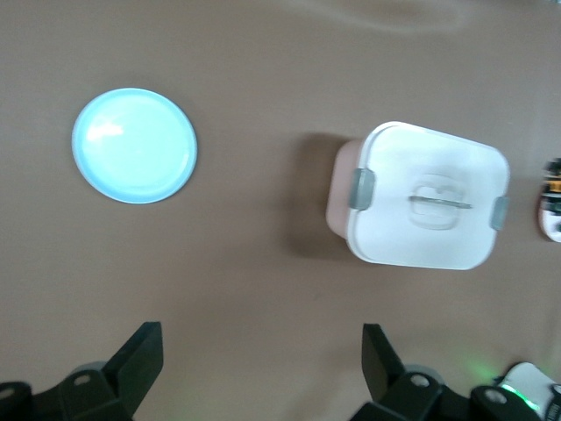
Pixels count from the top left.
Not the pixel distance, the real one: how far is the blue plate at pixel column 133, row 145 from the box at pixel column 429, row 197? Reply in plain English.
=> Straight-line distance, the blue plate to the box: 20.2 in.
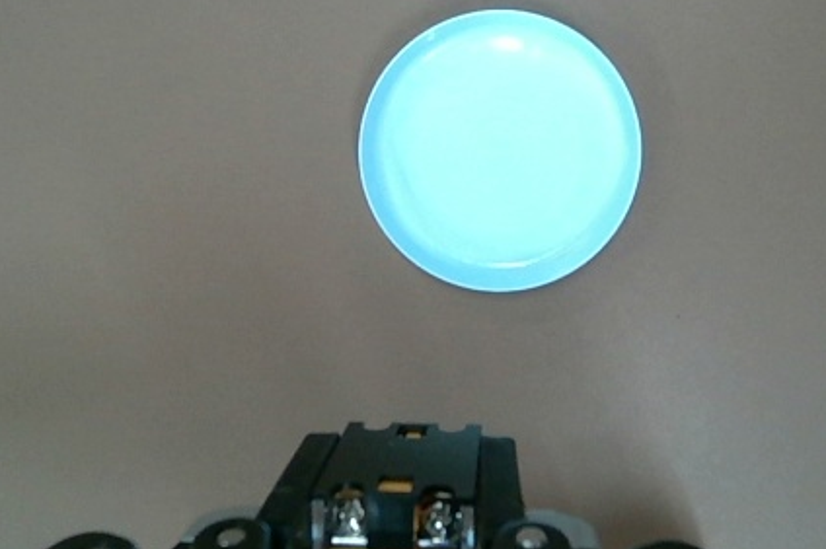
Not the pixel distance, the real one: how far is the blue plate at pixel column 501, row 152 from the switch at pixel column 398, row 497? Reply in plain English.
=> Straight-line distance, the blue plate to the switch: 15.4 in.
